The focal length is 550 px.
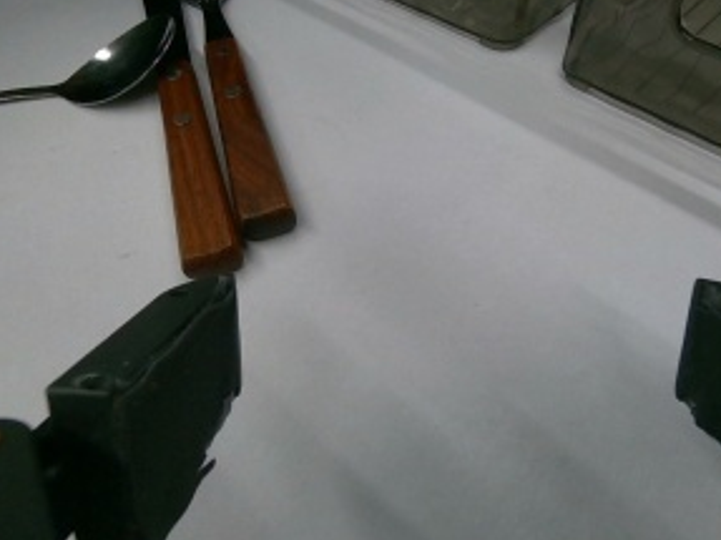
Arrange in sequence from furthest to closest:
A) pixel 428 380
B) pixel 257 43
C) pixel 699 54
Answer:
pixel 257 43
pixel 699 54
pixel 428 380

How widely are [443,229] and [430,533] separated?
0.268 ft

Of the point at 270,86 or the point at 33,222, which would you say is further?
the point at 270,86

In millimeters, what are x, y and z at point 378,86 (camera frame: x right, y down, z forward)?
(7, -68, 202)

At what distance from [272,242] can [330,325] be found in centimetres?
3.4

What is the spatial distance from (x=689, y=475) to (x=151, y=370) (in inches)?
4.36

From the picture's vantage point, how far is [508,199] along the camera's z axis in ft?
0.54

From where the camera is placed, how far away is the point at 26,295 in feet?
0.52

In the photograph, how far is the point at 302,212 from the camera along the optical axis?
16.7 centimetres

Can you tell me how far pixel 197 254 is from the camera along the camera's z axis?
5.83 inches

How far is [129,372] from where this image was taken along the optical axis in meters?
0.06

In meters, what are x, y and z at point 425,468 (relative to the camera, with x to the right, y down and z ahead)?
(0.014, 0.043, 0.119)

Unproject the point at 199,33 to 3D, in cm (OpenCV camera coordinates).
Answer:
(-6.6, -9.8, 22.9)

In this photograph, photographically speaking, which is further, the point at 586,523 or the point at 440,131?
the point at 440,131

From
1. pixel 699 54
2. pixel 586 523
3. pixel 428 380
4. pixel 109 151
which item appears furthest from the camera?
pixel 109 151

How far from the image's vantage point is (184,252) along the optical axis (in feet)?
0.49

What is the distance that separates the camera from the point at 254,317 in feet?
0.48

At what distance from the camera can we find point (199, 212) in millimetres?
157

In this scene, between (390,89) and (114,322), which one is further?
(390,89)

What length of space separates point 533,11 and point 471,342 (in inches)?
5.59

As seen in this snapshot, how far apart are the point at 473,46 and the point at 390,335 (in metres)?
0.13

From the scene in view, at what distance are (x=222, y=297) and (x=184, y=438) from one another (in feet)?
0.07

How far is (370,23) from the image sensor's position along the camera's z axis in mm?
228
